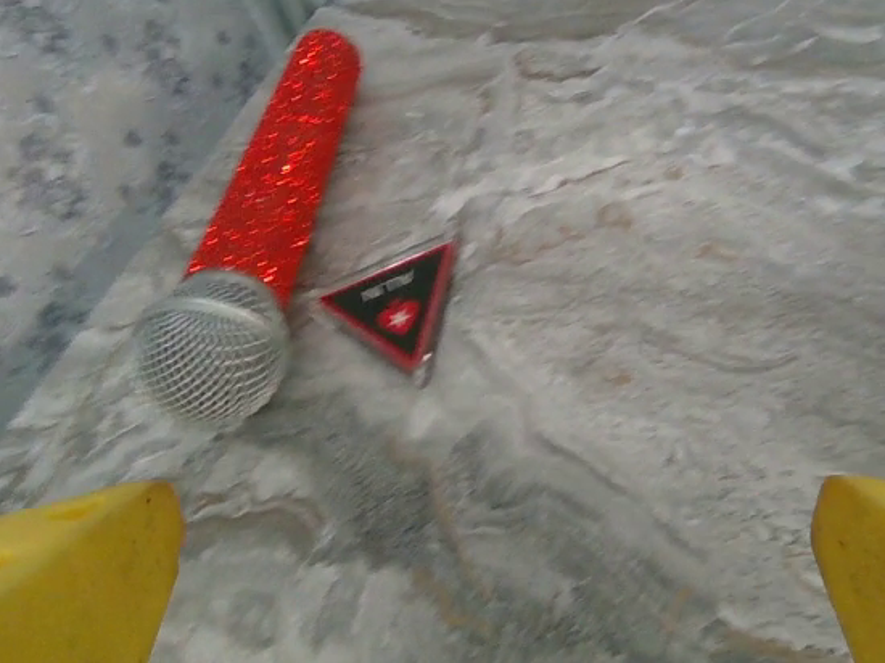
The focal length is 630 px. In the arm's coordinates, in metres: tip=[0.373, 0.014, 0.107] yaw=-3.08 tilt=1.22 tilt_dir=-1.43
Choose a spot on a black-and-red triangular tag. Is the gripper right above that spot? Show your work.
Black-and-red triangular tag: pixel (393, 306)
Spot straight below the gripper: below the image
Gap right in the image ~ -0.055 m
Gap up in the image ~ 0.119 m
Image right, in the arm's axes = (cos(yaw), sin(yaw)) = (cos(-3.08), sin(-3.08)) = (-0.998, -0.062)
Image up, in the arm's axes = (-sin(yaw), cos(yaw)) = (0.062, -0.998)
Move = gap right * image right + gap up * image up = -0.055 * (-0.998, -0.062) + 0.119 * (0.062, -0.998) = (0.062, -0.115) m
Goal = tip + move = (0.373, 0.014) + (0.062, -0.115) = (0.435, -0.101) m
Distance to move = sqrt(0.062**2 + (-0.115)**2) = 0.131 m
Lined up (within 0.02 m)? 0.131 >= 0.02, so no
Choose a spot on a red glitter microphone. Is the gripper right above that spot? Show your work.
Red glitter microphone: pixel (275, 198)
Spot straight below the gripper: below the image
Gap right in the image ~ -0.101 m
Gap up in the image ~ 0.163 m
Image right, in the arm's axes = (cos(yaw), sin(yaw)) = (cos(-3.08), sin(-3.08)) = (-0.998, -0.062)
Image up, in the arm's axes = (-sin(yaw), cos(yaw)) = (0.062, -0.998)
Move = gap right * image right + gap up * image up = -0.101 * (-0.998, -0.062) + 0.163 * (0.062, -0.998) = (0.111, -0.156) m
Goal = tip + move = (0.373, 0.014) + (0.111, -0.156) = (0.484, -0.142) m
Distance to move = sqrt(0.111**2 + (-0.156)**2) = 0.191 m
Lined up (within 0.02 m)? 0.191 >= 0.02, so no
